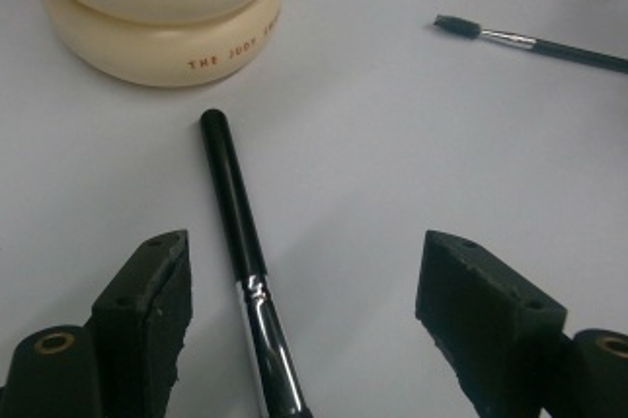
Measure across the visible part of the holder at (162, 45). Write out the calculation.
True size: about 8.2 cm
Edges: (65, 43), (264, 43)
Size in pixels = 264 - 65 = 199 px
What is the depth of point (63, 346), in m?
0.066
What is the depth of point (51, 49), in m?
0.186
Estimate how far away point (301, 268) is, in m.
0.164
